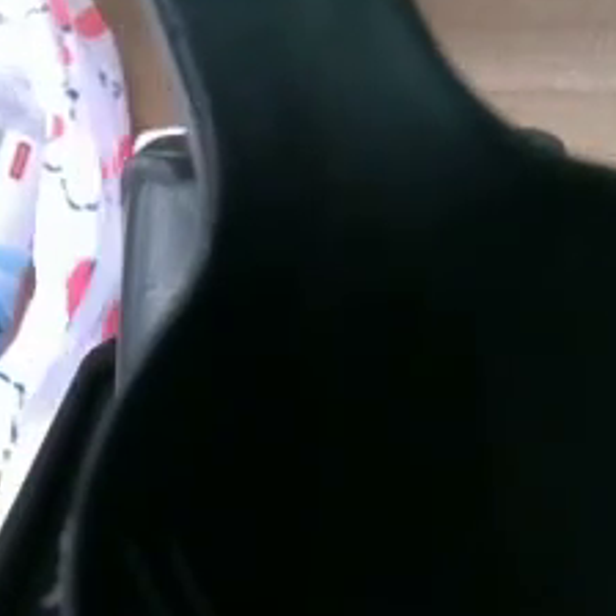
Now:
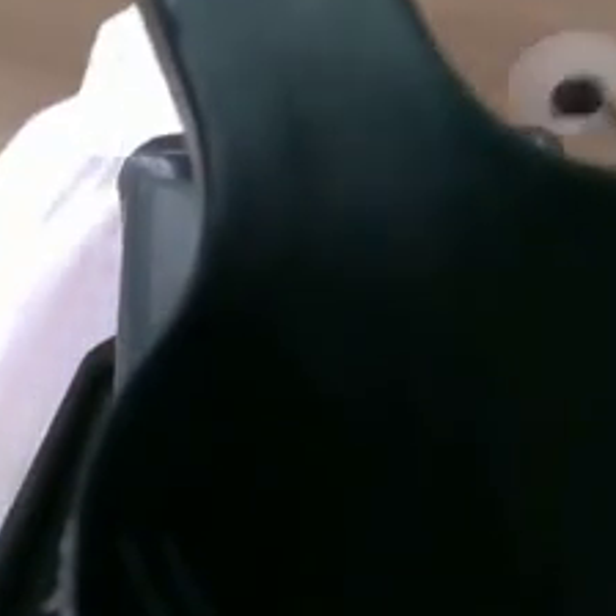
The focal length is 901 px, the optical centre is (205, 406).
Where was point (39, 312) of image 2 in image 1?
out of view
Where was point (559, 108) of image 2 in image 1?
out of view
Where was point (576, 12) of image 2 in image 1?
out of view
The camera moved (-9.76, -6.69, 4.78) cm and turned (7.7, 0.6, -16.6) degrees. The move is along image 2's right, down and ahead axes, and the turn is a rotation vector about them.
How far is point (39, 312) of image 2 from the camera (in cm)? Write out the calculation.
Same point in image 1: out of view, so can't triangulate
Depth by eye ≈ 41.9 cm
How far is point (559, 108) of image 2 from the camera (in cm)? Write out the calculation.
Same point in image 1: out of view, so can't triangulate
Depth by eye ≈ 43.2 cm
